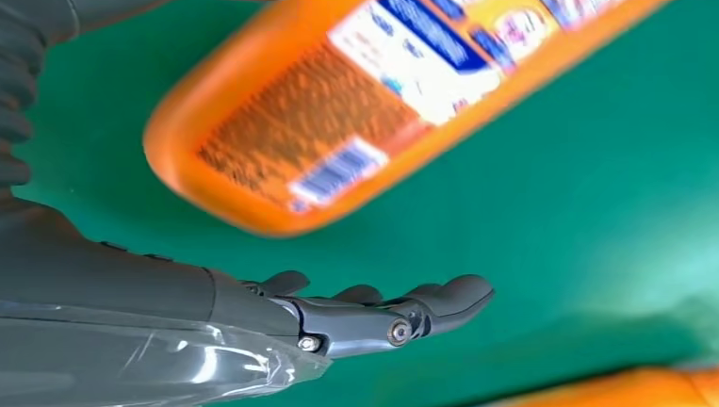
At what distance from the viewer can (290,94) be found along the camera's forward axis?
0.112 m

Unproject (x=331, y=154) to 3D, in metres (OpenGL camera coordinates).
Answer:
(-0.008, 0.015, -0.123)

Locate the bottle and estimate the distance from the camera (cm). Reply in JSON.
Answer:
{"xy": [381, 94], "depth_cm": 11.5}

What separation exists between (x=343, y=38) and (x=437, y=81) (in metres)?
0.029

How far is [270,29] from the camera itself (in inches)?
4.11

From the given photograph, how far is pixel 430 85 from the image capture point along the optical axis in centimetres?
11.5

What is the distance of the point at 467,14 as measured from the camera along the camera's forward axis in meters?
0.106

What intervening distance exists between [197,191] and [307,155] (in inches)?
1.39

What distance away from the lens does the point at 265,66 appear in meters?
0.108

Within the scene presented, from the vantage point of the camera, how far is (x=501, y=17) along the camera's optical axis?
0.107 m

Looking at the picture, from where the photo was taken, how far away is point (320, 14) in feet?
0.337

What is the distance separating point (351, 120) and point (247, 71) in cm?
3.1

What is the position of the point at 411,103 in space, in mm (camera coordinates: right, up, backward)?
(15, 29, -117)

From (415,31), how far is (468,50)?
0.053 feet

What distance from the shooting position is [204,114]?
11.3 cm
